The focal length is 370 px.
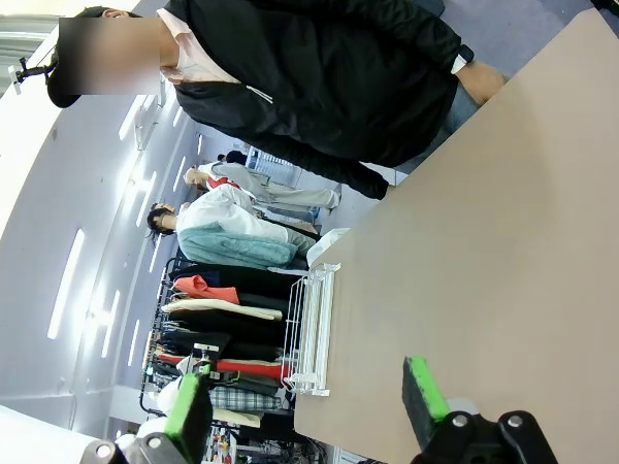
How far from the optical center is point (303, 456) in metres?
2.812

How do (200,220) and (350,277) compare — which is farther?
(200,220)

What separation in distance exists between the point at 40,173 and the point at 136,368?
3267mm

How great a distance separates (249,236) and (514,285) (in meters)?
1.454

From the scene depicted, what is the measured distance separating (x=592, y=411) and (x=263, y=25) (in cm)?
73.6

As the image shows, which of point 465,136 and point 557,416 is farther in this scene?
point 465,136

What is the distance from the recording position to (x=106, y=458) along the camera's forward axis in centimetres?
7.5

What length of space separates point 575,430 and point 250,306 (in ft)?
5.360

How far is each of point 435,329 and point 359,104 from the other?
17.01 inches

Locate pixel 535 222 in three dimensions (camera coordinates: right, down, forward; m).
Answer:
(0.300, -0.015, 0.434)

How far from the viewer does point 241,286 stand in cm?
183.3

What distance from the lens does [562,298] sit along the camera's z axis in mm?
362

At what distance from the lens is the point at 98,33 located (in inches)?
21.09

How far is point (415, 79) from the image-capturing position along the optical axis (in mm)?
665

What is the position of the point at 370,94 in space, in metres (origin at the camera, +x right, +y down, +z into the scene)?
(0.115, -0.260, 0.666)

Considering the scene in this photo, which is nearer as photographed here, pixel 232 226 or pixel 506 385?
pixel 506 385

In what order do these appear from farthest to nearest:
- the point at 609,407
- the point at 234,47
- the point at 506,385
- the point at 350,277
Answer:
the point at 350,277 → the point at 234,47 → the point at 506,385 → the point at 609,407

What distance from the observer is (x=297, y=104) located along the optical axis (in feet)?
2.206

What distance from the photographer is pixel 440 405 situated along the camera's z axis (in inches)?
3.91

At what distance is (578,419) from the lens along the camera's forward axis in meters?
0.287

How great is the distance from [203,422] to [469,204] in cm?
57.1

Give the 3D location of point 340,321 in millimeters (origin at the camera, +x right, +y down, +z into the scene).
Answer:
(86, 245, 1003)

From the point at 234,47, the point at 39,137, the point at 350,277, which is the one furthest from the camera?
the point at 39,137
